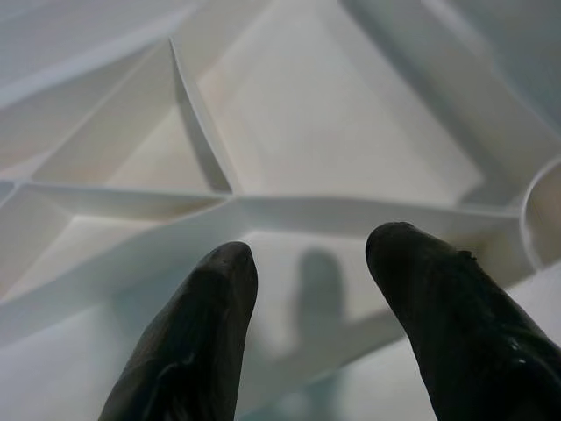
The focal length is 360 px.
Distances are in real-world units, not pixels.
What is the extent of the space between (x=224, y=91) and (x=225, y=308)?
0.14 meters

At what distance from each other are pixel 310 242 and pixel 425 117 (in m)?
0.08

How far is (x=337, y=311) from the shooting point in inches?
5.18

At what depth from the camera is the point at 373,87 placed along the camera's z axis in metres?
0.17

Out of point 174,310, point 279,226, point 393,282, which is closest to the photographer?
point 174,310

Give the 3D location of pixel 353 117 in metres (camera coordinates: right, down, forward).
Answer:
(0.033, -0.044, 0.167)

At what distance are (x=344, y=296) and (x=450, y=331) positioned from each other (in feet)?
0.23

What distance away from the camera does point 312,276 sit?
13.9cm

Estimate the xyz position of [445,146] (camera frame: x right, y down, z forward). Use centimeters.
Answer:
(6.9, -2.8, 15.1)

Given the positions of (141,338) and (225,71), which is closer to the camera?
(141,338)

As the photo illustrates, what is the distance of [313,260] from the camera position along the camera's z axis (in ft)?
0.46

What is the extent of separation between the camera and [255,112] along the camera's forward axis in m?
0.18

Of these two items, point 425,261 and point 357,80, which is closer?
point 425,261

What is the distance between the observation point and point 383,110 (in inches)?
6.49

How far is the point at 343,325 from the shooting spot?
0.13 metres

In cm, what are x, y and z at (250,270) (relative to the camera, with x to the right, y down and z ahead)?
(-0.9, 1.6, 9.5)

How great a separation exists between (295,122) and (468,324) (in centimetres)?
13.0

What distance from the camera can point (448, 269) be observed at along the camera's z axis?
70 mm

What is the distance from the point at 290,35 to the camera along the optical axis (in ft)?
0.63

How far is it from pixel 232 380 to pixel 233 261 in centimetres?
2.6

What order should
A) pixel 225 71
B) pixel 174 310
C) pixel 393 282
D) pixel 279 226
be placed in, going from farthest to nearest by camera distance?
pixel 225 71 > pixel 279 226 > pixel 393 282 > pixel 174 310

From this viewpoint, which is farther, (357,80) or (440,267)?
(357,80)

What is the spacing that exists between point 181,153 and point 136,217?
3.9cm
